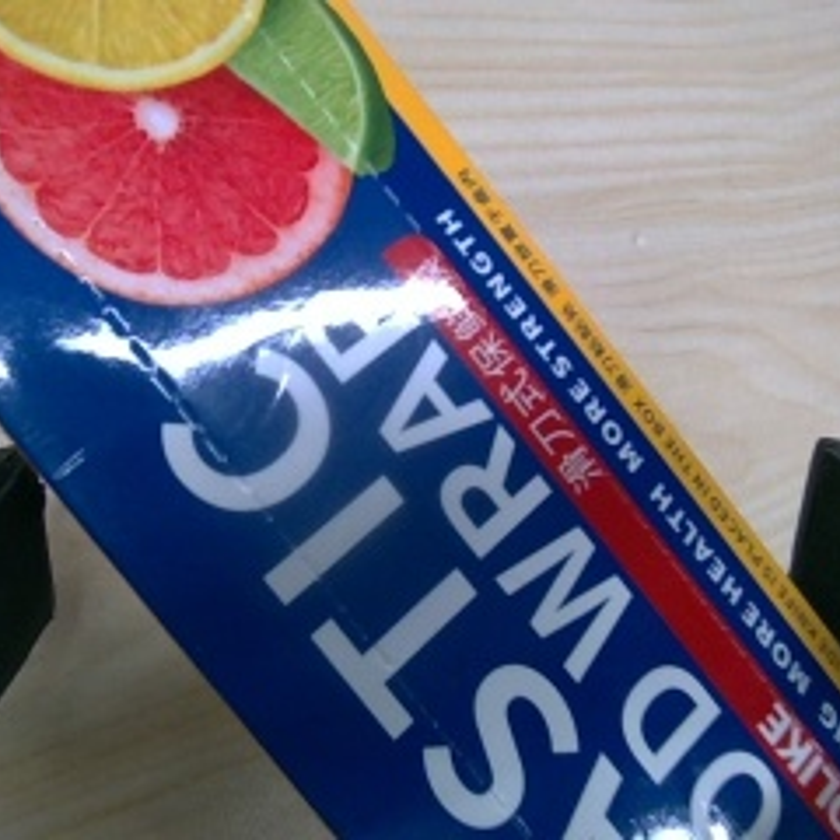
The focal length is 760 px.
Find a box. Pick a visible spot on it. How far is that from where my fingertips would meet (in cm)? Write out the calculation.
Where the fingertips would meet: pixel (408, 470), depth ~ 11.4 cm
Box: pixel (337, 435), depth ~ 6.4 cm
Ahead = object depth - fingertip depth = 6.4 - 11.4 = -5.0 cm
Right of the fingertips ~ -1.0 cm
Down from the fingertips ~ -0.6 cm
Distance = sqrt(ahead**2 + right**2 + down**2) = sqrt((-5.0)**2 + (-1.0)**2 + (-0.6)**2) = 5.1 cm
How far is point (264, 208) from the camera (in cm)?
6.6
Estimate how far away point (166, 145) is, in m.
0.065
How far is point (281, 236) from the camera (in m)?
0.066
